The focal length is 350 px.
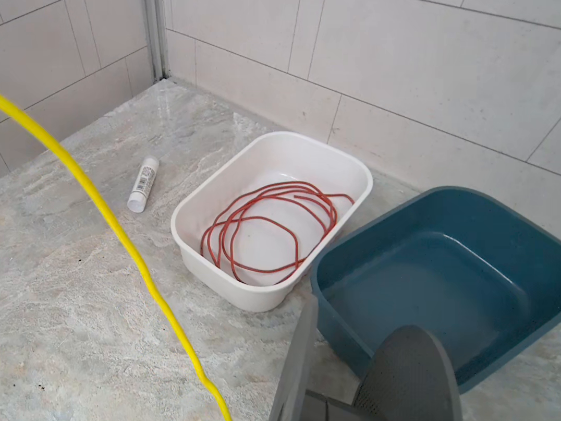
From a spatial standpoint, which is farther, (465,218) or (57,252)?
(465,218)

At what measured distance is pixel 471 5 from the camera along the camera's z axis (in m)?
0.49

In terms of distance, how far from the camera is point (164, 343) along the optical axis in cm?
36.3

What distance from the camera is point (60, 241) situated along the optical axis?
43.2 cm

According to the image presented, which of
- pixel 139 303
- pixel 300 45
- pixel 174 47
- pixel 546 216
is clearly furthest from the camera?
pixel 174 47

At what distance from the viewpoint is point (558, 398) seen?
40.6 cm

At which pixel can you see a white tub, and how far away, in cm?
(223, 279), 36.5 cm

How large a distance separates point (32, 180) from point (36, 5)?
0.26 metres

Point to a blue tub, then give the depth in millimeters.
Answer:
(451, 279), 483 millimeters

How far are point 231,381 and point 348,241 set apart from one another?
0.19 meters

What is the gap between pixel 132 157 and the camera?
0.57 meters

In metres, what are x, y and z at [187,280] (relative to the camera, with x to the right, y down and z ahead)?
(-0.116, 0.083, 0.422)

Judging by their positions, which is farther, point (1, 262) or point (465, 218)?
point (465, 218)

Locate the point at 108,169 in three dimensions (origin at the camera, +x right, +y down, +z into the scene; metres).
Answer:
(-0.282, -0.065, 0.541)

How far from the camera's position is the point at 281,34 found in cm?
61.5

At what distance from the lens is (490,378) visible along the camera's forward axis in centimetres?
40.7

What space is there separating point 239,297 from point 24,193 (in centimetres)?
39.3

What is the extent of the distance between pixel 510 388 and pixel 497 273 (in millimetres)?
135

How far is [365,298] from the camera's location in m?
0.44
